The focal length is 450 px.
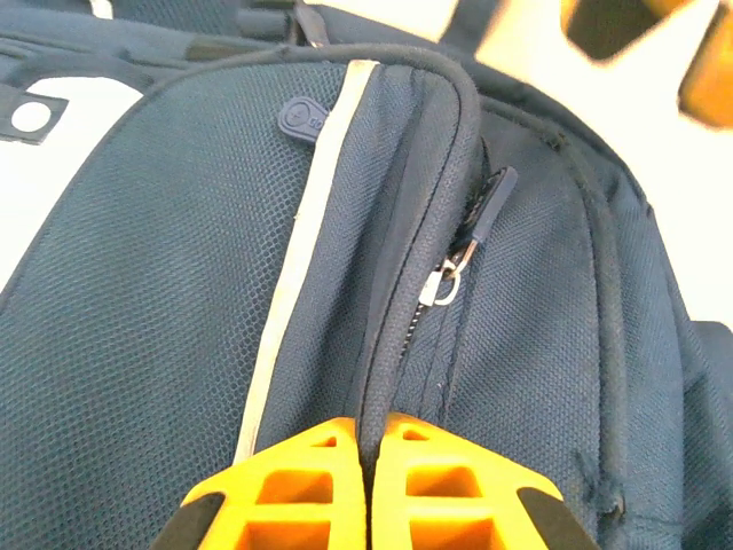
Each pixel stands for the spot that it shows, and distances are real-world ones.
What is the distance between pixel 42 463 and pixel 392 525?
9.0cm

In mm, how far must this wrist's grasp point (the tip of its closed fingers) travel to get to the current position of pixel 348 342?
25

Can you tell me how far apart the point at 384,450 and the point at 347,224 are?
5.7cm

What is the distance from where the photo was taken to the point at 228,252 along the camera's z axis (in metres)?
0.117

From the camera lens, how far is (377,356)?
83 mm

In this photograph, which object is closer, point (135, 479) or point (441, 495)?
point (441, 495)

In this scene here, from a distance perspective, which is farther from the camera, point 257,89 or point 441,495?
point 257,89

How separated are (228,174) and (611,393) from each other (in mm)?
111

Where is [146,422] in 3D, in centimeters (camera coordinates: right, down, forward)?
(-5.1, 3.5, 10.5)

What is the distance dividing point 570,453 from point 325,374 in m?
0.057

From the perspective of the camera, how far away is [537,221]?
4.89 inches

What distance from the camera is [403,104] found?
11.9 centimetres

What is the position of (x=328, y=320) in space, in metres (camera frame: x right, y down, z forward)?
(-0.008, 0.011, 0.109)

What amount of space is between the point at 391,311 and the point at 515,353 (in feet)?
0.133

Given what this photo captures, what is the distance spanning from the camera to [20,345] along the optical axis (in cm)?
11.1

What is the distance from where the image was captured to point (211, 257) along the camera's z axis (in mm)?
118

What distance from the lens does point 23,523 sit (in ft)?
0.320

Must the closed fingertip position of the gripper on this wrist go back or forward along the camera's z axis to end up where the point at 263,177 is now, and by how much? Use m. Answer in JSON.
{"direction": "forward", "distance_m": 0.027}

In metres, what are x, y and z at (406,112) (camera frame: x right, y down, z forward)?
(0.012, -0.043, 0.119)

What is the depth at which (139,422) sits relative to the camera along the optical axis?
105 mm

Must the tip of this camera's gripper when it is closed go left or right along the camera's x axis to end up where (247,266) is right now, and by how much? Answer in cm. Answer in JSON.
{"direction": "left", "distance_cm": 3.1}

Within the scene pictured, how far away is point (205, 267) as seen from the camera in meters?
0.118

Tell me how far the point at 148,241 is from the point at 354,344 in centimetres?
6.4

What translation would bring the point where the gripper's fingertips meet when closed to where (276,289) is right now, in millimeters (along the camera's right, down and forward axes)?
(-23, -31, 16)
